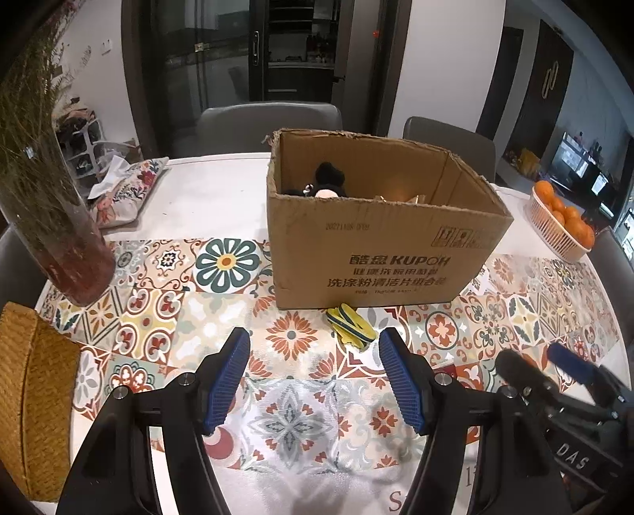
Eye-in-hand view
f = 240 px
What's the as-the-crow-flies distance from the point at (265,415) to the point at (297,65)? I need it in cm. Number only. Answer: 327.7
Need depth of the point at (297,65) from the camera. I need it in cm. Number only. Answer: 217.4
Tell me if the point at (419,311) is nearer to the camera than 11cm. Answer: No.
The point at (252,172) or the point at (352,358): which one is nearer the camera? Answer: point at (352,358)
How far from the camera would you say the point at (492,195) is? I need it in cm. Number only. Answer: 20.4
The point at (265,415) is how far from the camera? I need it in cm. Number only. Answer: 20.0
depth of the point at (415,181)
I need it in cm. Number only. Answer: 30.1
